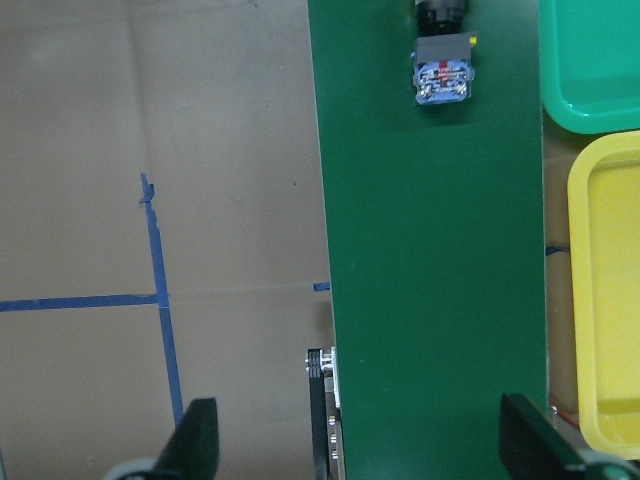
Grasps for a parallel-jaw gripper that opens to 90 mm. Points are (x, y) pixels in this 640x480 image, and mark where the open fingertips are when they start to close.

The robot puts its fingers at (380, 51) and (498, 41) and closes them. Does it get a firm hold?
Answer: Yes

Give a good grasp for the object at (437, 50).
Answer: [[396, 75], [490, 69]]

